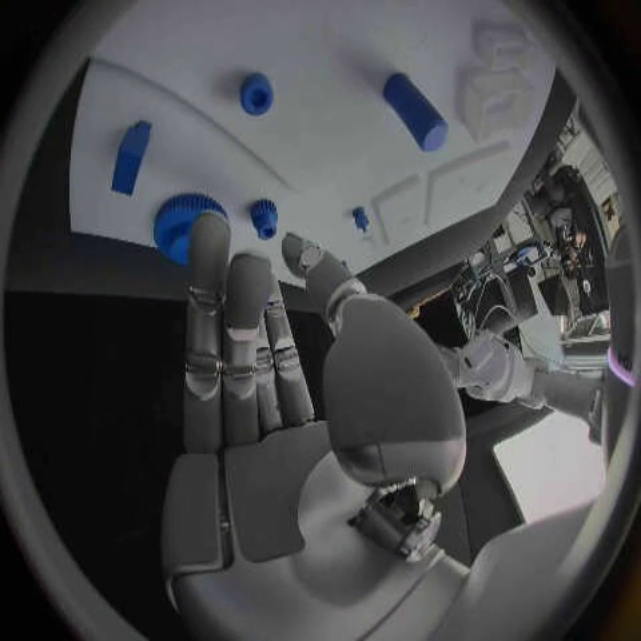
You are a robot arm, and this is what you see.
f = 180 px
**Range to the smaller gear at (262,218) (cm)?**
That's 12cm.

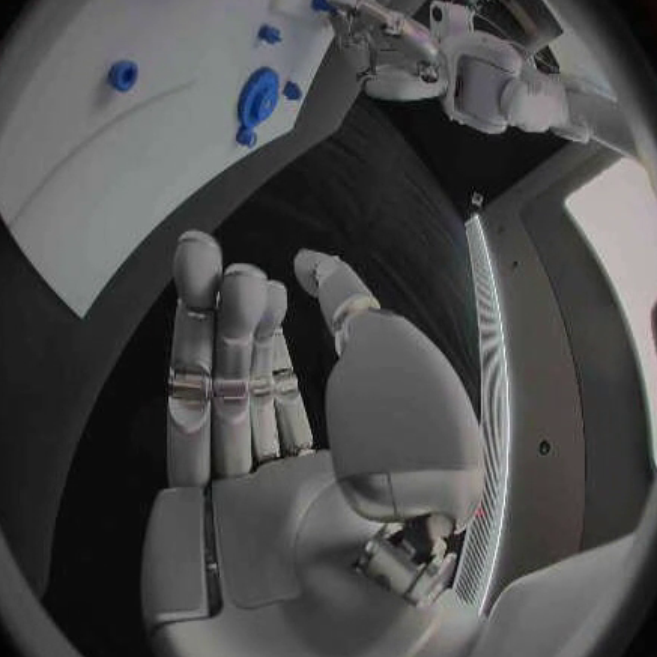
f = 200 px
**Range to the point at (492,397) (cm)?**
That's 124cm.

